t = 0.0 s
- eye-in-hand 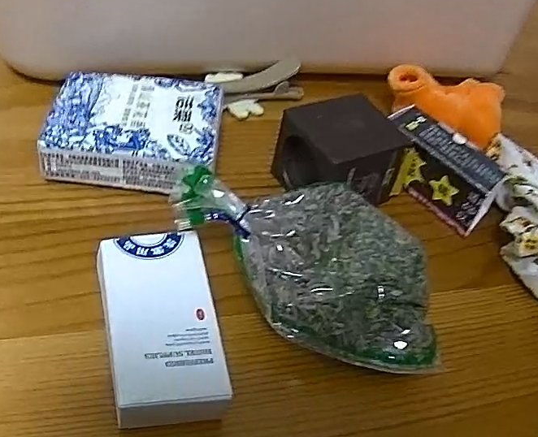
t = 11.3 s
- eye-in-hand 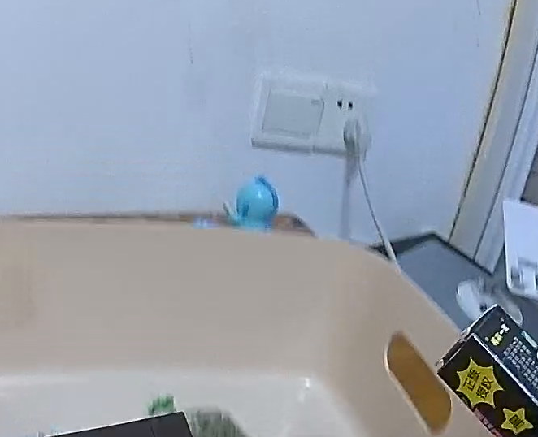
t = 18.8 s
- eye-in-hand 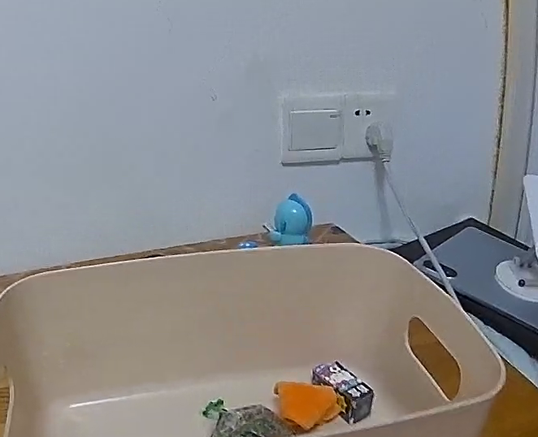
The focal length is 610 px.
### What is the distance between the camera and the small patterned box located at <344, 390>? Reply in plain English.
451 mm or so.

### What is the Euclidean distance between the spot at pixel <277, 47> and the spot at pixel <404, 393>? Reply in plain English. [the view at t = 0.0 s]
They're about 163 mm apart.

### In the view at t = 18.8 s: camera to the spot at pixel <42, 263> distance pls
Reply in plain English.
Close to 691 mm.

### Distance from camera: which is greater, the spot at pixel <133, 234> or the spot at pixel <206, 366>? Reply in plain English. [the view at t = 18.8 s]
Farther: the spot at pixel <133, 234>

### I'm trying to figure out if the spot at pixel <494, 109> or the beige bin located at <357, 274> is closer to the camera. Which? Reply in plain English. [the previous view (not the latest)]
Looks like the beige bin located at <357, 274>.

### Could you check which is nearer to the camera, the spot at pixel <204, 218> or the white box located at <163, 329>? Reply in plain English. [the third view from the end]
The white box located at <163, 329>, by the look of it.

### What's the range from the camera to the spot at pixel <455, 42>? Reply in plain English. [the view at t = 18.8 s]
Its depth is about 852 mm.

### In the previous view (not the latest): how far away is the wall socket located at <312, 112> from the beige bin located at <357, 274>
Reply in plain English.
I'd say 366 mm.

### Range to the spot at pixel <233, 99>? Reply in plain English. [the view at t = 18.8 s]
Approximately 732 mm.

